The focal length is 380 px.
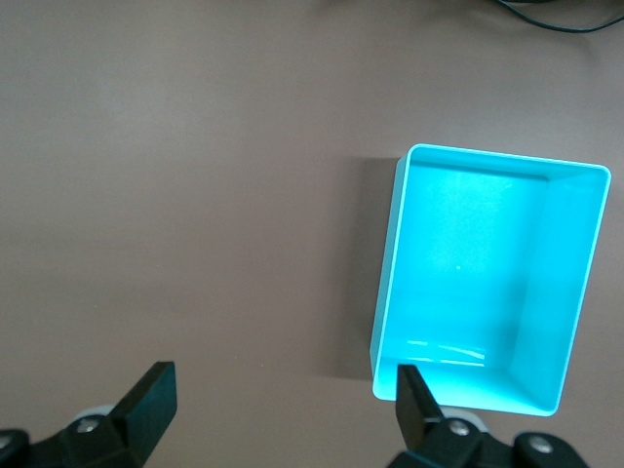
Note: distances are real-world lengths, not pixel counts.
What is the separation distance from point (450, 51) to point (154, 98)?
41.6 centimetres

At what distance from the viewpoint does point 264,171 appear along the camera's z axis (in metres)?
0.54

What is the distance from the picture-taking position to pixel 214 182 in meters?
0.54

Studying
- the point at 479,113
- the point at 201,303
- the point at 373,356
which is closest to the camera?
the point at 373,356

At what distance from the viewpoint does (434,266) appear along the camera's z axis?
553 mm

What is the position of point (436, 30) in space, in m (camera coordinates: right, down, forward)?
(0.166, -0.279, 0.510)

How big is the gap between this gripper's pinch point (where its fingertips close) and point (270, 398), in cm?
47.1

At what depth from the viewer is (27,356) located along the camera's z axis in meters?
0.58

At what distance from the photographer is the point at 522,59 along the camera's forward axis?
51.4 centimetres

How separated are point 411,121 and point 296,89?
167 millimetres

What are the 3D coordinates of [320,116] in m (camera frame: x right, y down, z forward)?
(0.008, -0.166, 0.527)

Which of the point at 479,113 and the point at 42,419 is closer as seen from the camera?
the point at 479,113

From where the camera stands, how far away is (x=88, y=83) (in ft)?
1.72

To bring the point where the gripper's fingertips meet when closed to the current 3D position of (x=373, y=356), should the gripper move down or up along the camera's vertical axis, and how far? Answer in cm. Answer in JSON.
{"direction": "down", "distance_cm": 9.8}

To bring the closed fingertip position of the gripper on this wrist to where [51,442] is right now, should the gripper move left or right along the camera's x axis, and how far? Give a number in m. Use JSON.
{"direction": "left", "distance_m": 0.063}

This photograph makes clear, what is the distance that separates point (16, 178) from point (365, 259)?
521 millimetres

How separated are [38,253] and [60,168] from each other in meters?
0.13

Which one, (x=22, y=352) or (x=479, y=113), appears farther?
(x=22, y=352)

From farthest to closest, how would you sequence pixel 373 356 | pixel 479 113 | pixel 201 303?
pixel 201 303 > pixel 479 113 > pixel 373 356

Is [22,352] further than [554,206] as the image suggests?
Yes

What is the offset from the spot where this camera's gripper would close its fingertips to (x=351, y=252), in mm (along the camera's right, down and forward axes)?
(65, -36, 390)

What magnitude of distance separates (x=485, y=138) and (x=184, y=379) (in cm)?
57.5

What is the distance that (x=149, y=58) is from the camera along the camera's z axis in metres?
0.52

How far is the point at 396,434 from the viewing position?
1.953ft

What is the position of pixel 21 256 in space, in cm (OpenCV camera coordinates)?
(-43.7, 3.2, 55.9)

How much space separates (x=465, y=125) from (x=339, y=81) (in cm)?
18.7

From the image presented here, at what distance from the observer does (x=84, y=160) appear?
1.765ft
